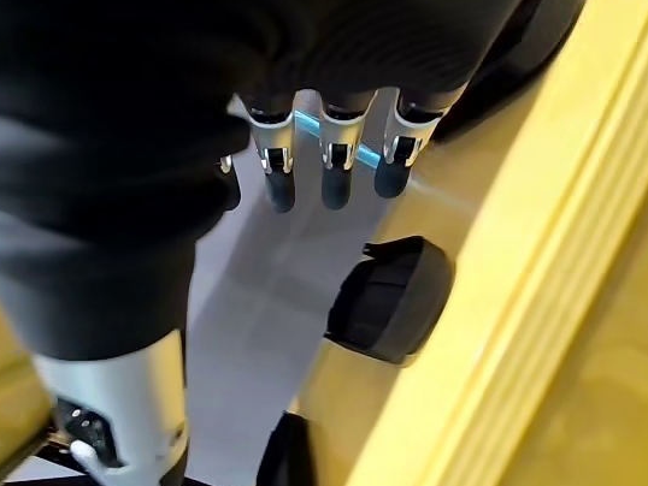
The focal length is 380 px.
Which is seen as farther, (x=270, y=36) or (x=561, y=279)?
(x=561, y=279)

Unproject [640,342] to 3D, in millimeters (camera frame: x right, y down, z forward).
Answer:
(422, 134, 515)

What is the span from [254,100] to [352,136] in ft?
0.15

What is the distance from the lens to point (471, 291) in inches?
11.97

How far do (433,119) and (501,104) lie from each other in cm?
34.4

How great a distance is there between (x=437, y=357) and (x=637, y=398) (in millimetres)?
374

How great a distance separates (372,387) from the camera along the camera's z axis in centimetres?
39.9

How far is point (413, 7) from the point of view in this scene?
2.86 inches

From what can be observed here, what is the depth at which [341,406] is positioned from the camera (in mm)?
464

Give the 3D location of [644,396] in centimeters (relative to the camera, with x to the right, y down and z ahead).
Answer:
(40.5, 19.4, 48.0)

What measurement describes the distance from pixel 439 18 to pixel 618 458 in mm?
616

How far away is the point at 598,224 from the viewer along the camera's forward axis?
25.0 cm

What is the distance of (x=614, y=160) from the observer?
0.820 ft

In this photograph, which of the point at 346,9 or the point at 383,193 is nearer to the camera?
the point at 346,9

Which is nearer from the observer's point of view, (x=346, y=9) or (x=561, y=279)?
(x=346, y=9)

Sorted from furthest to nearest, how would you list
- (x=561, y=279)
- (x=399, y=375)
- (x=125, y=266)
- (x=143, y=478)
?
1. (x=399, y=375)
2. (x=561, y=279)
3. (x=143, y=478)
4. (x=125, y=266)

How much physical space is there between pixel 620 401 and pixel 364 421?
373 millimetres

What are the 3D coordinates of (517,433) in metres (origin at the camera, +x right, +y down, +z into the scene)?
(0.129, 0.128, 0.251)

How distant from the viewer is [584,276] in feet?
0.82

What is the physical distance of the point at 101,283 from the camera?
0.06m

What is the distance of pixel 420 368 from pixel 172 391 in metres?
0.29

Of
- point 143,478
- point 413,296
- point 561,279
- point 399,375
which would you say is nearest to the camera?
point 143,478

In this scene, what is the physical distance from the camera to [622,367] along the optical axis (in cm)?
52.2
